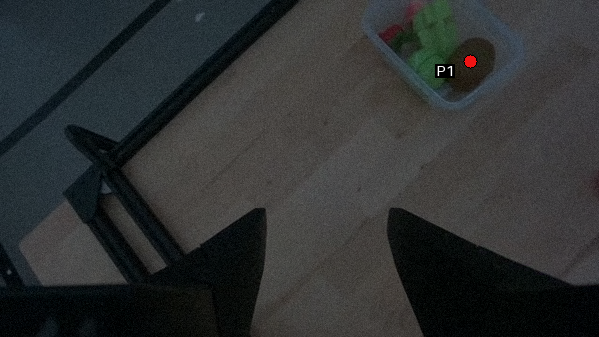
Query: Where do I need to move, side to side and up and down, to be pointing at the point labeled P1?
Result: right: 186 mm; up: 56 mm
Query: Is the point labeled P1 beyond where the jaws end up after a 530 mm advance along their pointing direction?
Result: no
